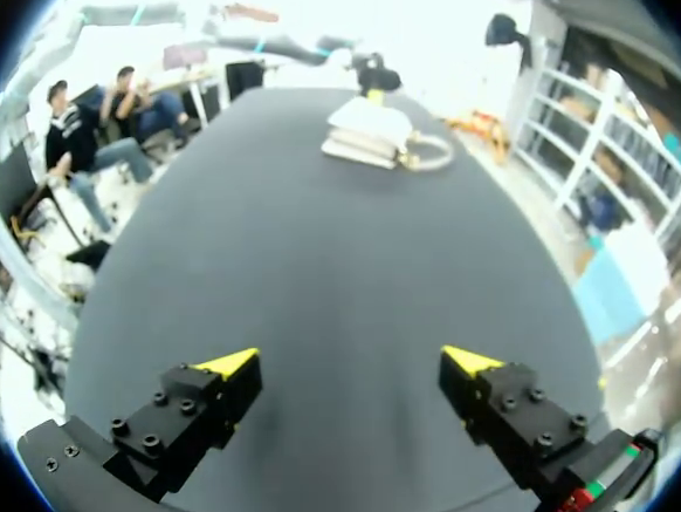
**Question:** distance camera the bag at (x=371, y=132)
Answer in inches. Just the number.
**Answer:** 14.4

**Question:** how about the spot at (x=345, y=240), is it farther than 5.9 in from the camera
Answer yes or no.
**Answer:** Yes.

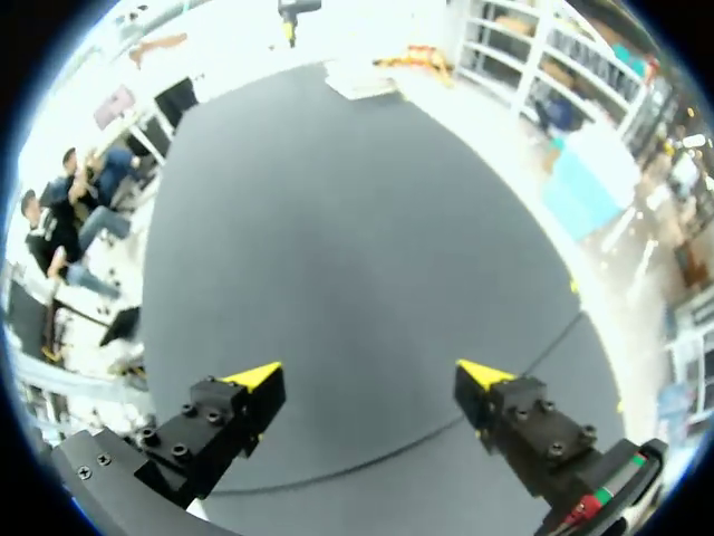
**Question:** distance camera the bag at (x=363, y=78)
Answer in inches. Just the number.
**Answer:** 18.3

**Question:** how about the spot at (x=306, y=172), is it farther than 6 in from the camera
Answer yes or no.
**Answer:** Yes.

